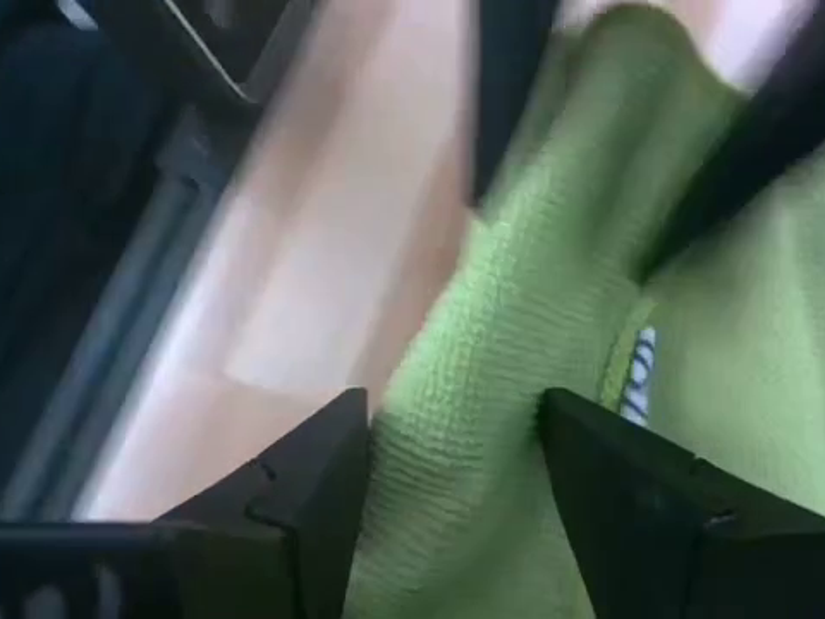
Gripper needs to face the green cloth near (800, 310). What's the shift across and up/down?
7 centimeters right, 2 centimeters up.
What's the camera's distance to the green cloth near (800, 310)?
Roughly 11 centimeters.
